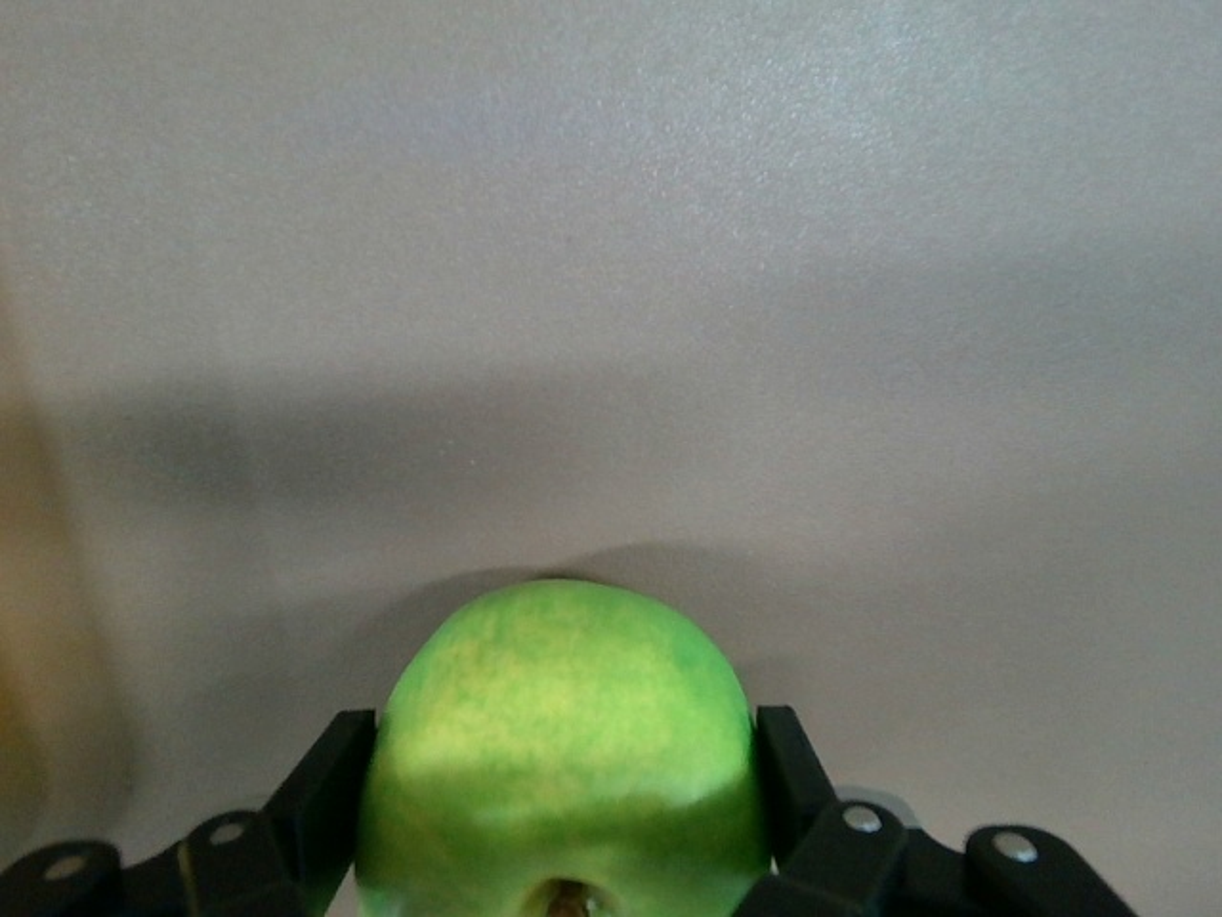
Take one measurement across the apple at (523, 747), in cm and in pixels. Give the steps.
Real size: about 6.5 cm
Edge pixels: (377, 747), (751, 747)
Apparent size = 751 - 377 = 374 px
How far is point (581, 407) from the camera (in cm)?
16.2
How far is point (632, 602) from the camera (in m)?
0.143
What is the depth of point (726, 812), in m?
0.121
